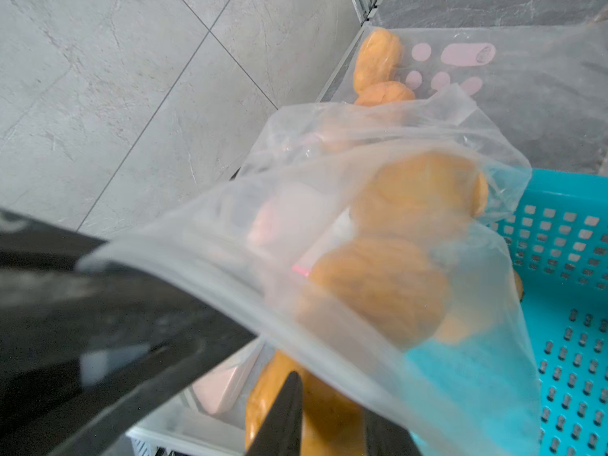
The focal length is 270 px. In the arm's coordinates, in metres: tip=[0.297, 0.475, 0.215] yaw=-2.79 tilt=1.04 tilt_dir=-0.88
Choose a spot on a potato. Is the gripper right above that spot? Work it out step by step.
Potato: at (331, 433)
Spot straight below the gripper: (337, 384)
Error right in the picture: about 0.003 m
Error up in the picture: about -0.012 m
Picture right, in the arm's axes = (cos(yaw), sin(yaw)) = (cos(-2.79), sin(-2.79)) = (-0.939, -0.344)
Picture up, in the arm's axes = (-sin(yaw), cos(yaw)) = (0.344, -0.939)
Move = error right * picture right + error up * picture up = 0.003 * (-0.939, -0.344) + (-0.012) * (0.344, -0.939) = (-0.007, 0.010) m
Target = tip + move = (0.297, 0.475) + (-0.007, 0.010) = (0.290, 0.485) m
Length of the move = sqrt((-0.007)^2 + 0.010^2) = 0.012 m
Lined up (within 0.02 m)? 0.012 < 0.02, so yes
